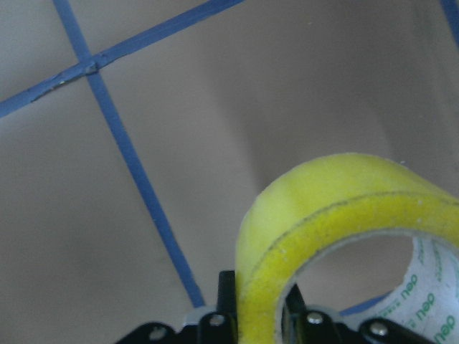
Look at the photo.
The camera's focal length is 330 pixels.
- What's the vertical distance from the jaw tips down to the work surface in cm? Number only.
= 7.2
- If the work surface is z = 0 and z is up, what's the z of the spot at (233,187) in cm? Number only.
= 0.0
